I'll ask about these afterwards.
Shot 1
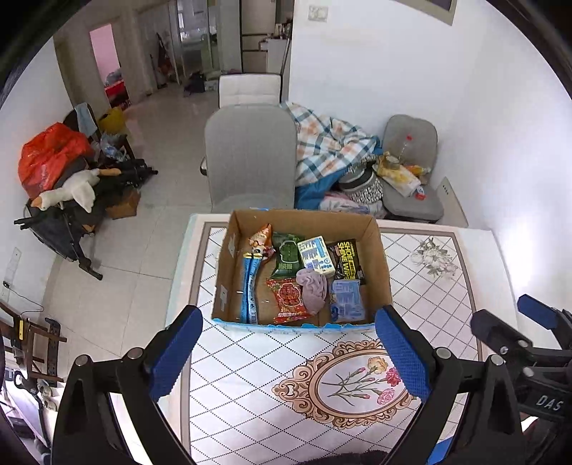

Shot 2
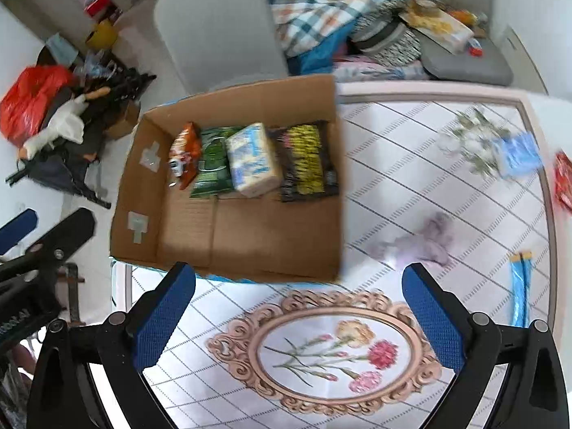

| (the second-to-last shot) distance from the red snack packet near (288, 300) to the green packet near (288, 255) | 98 mm |
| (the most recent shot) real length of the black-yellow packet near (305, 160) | 110 mm |
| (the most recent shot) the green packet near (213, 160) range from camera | 352 mm |
